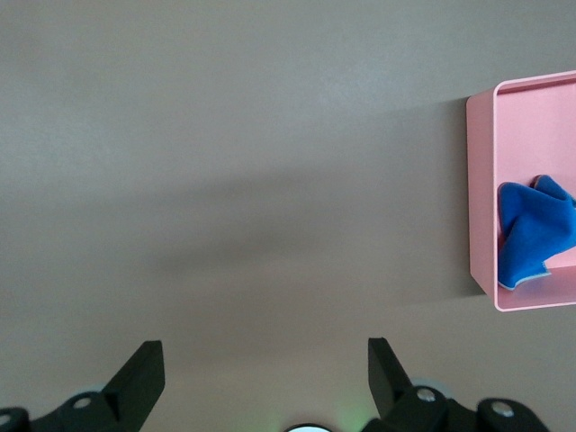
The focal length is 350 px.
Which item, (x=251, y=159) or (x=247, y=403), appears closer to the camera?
(x=251, y=159)

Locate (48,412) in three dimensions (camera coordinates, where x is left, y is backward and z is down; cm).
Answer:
(50.7, -72.4, 40.9)

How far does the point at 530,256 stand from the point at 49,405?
0.951m

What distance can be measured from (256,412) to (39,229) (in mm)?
539

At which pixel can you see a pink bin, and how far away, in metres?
(479,199), 0.522 metres

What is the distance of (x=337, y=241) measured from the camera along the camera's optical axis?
59.9cm

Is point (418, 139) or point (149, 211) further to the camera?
point (149, 211)

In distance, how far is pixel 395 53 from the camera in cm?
52.0

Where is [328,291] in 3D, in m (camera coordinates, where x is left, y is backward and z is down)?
(-0.068, -0.622, 0.132)

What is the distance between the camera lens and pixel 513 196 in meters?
0.544

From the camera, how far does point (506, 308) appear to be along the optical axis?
51.4 cm

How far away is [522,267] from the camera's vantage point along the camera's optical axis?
0.534m

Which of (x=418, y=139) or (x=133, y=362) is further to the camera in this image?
(x=418, y=139)

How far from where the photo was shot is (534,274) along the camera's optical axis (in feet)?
1.856

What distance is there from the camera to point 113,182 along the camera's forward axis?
592mm

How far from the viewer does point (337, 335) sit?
0.643 meters

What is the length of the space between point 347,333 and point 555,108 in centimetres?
49.8

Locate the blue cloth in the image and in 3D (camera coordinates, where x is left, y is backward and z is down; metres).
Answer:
(533, 232), at (-0.370, -0.525, 0.023)

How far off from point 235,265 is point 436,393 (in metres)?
0.536
